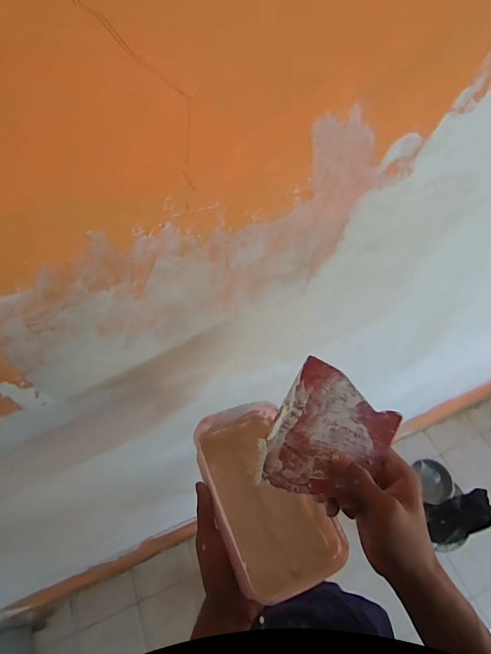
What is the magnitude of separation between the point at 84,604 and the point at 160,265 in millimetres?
2105

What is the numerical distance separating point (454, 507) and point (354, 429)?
1416mm

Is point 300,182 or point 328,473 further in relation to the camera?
point 328,473

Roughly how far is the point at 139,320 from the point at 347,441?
0.752 ft

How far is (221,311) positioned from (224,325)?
0.031m

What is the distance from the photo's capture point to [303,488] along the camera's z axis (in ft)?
1.099

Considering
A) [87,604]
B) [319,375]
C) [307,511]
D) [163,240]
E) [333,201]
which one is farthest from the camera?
[87,604]

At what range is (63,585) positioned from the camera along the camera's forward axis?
1.596m

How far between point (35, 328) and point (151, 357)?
0.127 metres

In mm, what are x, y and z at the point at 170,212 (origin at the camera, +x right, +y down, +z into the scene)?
(-55, -83, 261)

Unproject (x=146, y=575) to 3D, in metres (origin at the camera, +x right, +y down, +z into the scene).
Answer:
(-0.484, 1.222, 1.769)

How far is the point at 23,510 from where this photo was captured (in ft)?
4.830

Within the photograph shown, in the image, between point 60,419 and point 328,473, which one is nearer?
point 328,473

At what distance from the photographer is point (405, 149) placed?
30.4 centimetres

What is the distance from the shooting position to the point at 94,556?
5.442 ft

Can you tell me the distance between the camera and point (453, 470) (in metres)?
2.091

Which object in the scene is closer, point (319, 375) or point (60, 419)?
point (319, 375)

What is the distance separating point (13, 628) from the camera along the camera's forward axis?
4.857 ft

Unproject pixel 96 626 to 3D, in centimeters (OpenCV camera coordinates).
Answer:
(-70.4, 141.4, 169.7)

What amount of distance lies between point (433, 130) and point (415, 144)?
16 mm

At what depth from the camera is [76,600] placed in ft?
5.630

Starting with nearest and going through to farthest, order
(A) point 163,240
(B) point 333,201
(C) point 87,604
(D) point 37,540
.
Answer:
(A) point 163,240
(B) point 333,201
(D) point 37,540
(C) point 87,604

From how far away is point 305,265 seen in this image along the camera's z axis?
37.8 cm
